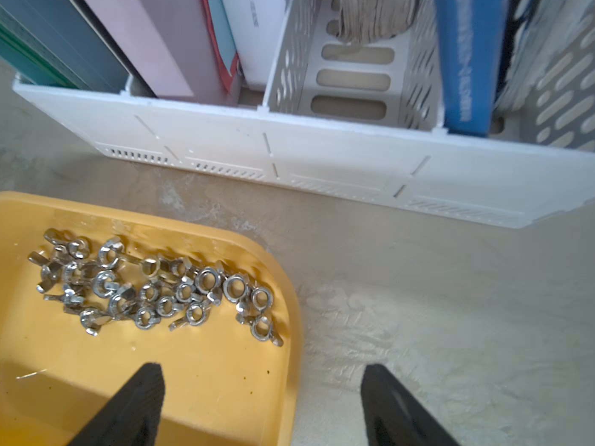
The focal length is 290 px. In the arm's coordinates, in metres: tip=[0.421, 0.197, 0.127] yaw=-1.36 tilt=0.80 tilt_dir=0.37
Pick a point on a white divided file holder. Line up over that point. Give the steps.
White divided file holder: at (350, 157)
Spot straight below the gripper: (287, 351)
Offset right in the image ≈ 0.040 m
Offset up in the image ≈ 0.098 m
Image right, in the arm's axes = (cos(yaw), sin(yaw)) = (cos(-1.36), sin(-1.36)) = (0.209, -0.978)
Image up, in the arm's axes = (-sin(yaw), cos(yaw)) = (0.978, 0.209)
Move = offset right × image right + offset up × image up = 0.040 × (0.209, -0.978) + 0.098 × (0.978, 0.209) = (0.104, -0.019) m
Target = tip + move = (0.421, 0.197) + (0.104, -0.019) = (0.525, 0.178) m
Distance to move = √(0.104² + (-0.019)²) = 0.106 m
Lined up before the move (within 0.02 m)? 0.106 ≥ 0.02, so no
